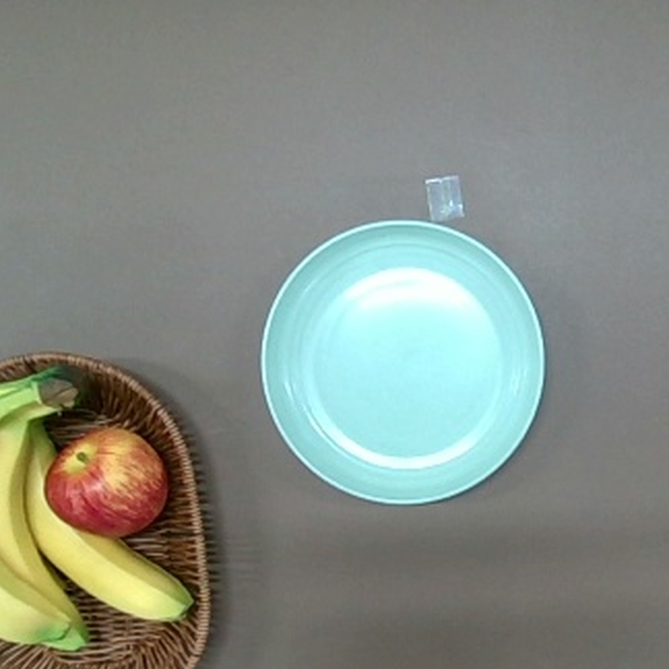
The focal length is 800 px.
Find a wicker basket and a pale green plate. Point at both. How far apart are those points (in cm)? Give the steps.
Wicker basket: pixel (126, 667), depth ~ 60.7 cm
Pale green plate: pixel (403, 362), depth ~ 57.4 cm
Gap in the image plane ~ 31.4 cm
Depth gap = 60.7 - 57.4 = 3.3 cm
Distance = sqrt(gap in the image plane**2 + depth gap**2) = sqrt(31.4**2 + 3.3**2) = 31.6 cm
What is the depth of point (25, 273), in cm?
59.0
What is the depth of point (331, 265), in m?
0.563
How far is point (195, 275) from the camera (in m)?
0.583
